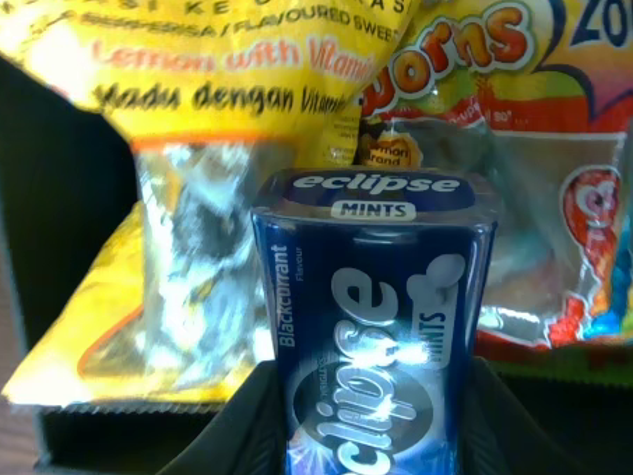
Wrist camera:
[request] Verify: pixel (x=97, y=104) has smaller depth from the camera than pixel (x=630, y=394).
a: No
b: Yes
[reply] b
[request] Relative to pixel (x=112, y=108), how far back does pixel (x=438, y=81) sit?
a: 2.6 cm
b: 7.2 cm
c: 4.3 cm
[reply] a
